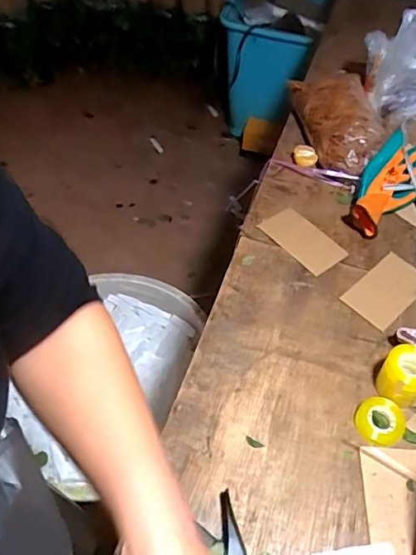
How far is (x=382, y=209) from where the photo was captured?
865 millimetres

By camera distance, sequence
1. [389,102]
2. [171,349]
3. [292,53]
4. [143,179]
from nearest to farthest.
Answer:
1. [389,102]
2. [171,349]
3. [292,53]
4. [143,179]

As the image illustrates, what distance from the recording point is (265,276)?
2.567 feet

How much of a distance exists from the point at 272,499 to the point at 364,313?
0.991 ft

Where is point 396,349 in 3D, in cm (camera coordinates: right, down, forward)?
(24.6, 9.4, 65.1)

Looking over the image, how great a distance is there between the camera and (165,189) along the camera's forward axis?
2071mm

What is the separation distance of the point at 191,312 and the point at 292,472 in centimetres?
71.3

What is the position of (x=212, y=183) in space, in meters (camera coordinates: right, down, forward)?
(0.021, -0.399, 2.118)

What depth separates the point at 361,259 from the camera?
813 mm

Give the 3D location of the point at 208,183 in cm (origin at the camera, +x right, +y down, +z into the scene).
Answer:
(0.0, -39.8, 211.5)

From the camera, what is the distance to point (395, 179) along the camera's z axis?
0.87 metres

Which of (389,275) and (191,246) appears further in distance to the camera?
(191,246)

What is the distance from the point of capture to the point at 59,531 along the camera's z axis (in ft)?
1.38

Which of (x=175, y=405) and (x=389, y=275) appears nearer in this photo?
(x=175, y=405)

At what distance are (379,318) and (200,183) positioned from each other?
1480mm

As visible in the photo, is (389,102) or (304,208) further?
(389,102)

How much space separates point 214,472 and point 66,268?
0.34 metres

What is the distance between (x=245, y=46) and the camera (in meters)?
2.22

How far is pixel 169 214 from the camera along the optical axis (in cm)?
203.0

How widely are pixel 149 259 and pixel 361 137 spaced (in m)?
1.18

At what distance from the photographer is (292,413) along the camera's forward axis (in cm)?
64.7

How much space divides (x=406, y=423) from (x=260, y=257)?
32.2cm

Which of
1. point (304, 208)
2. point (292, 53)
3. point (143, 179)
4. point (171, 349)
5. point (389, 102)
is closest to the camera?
point (304, 208)
